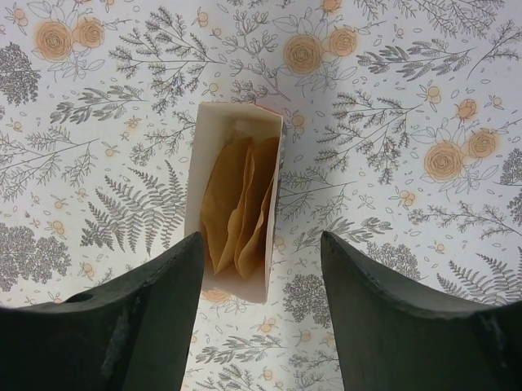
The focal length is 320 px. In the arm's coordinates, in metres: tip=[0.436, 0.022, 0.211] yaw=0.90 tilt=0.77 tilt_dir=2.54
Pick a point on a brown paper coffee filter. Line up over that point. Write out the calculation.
Brown paper coffee filter: at (236, 217)
Spot straight below the gripper: (270, 212)
Gap right in the image ≈ -0.027 m
Gap up in the image ≈ -0.005 m
Image right, in the arm's axes = (cos(yaw), sin(yaw)) = (cos(0.90), sin(0.90)) = (0.622, 0.783)
Image up, in the arm's axes = (-sin(yaw), cos(yaw)) = (-0.783, 0.622)
Move = gap right · image right + gap up · image up = -0.027 · (0.622, 0.783) + (-0.005) · (-0.783, 0.622) = (-0.013, -0.024) m
Target = tip + move = (0.436, 0.022) + (-0.013, -0.024) = (0.423, -0.002) m
Distance to move = √((-0.013)² + (-0.024)²) = 0.027 m
Lined up to begin with (within 0.02 m)? 0.027 ≥ 0.02, so no
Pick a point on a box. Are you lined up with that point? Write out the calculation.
Box: at (222, 122)
Spot straight below the gripper: (270, 212)
Gap right in the image ≈ -0.044 m
Gap up in the image ≈ 0.073 m
Image right, in the arm's axes = (cos(yaw), sin(yaw)) = (cos(0.90), sin(0.90)) = (0.622, 0.783)
Image up, in the arm's axes = (-sin(yaw), cos(yaw)) = (-0.783, 0.622)
Move = gap right · image right + gap up · image up = -0.044 · (0.622, 0.783) + 0.073 · (-0.783, 0.622) = (-0.085, 0.011) m
Target = tip + move = (0.436, 0.022) + (-0.085, 0.011) = (0.351, 0.033) m
Distance to move = √((-0.085)² + 0.011²) = 0.086 m
Lined up (within 0.02 m)? 0.086 ≥ 0.02, so no
